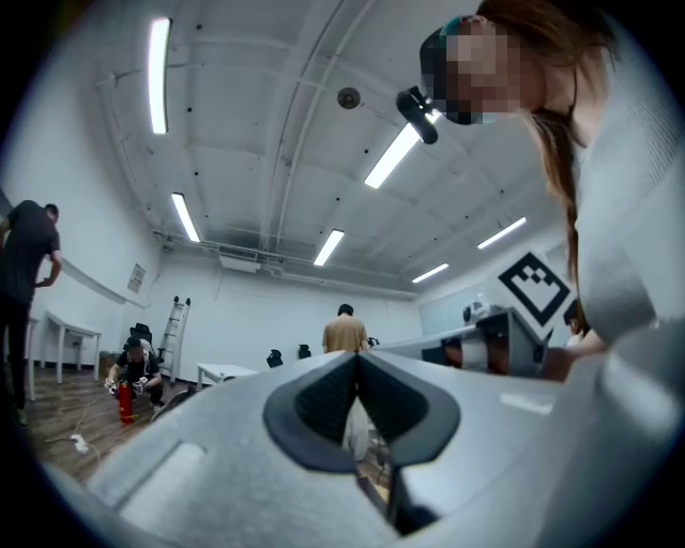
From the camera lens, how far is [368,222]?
10.729 ft

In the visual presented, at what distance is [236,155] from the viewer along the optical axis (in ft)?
5.426

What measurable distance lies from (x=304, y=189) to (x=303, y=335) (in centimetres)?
294.2

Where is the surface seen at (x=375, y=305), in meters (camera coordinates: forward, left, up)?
(4.582, -0.850, -0.960)

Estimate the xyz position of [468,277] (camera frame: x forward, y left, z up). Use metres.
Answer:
(3.843, -3.384, -0.144)

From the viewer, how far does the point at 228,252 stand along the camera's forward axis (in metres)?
2.908

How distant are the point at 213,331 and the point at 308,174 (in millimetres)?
3426

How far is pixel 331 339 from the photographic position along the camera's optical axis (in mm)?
1427

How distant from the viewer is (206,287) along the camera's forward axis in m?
2.862

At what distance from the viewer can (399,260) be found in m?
4.810

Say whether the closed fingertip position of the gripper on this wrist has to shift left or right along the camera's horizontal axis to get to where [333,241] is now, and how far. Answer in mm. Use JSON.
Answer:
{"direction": "left", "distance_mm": 207}

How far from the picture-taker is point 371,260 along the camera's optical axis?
15.450 ft

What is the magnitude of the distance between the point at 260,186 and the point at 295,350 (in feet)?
10.539

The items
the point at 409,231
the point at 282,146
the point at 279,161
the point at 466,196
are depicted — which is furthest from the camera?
the point at 409,231

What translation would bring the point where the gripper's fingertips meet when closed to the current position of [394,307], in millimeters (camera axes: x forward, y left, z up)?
(4755, -1509, -1048)

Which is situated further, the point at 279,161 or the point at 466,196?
the point at 466,196

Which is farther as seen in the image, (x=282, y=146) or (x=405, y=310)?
(x=405, y=310)

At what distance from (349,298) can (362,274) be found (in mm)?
766

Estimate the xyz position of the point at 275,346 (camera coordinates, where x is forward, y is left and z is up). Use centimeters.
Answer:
(305.5, 147.1, -154.8)

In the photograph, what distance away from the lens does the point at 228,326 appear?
278.9 centimetres

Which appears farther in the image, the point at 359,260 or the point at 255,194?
the point at 359,260

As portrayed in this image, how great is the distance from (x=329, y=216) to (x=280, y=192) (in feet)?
3.378

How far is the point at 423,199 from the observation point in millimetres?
2739

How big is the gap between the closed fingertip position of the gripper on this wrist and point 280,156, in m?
2.388

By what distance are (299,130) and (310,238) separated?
2277 mm

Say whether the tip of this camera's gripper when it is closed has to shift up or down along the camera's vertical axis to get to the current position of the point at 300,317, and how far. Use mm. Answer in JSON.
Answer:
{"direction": "down", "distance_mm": 973}

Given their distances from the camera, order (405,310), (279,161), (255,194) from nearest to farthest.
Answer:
(279,161)
(255,194)
(405,310)
